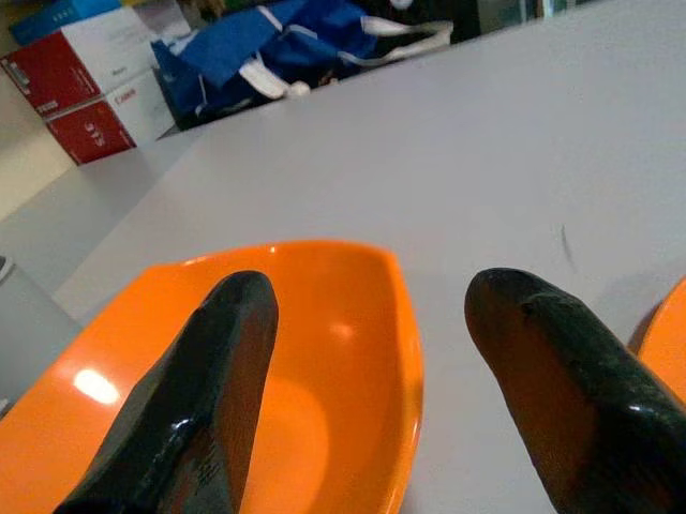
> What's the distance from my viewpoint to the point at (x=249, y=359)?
The depth is 3.0 in.
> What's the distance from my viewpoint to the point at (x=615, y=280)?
The depth is 7.8 in.
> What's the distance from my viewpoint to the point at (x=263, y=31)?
The depth is 27.2 in.
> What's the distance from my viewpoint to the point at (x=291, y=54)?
The depth is 28.0 in.
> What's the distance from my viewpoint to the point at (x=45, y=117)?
The depth is 30.2 in.
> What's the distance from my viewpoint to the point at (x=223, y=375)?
The depth is 2.5 in.
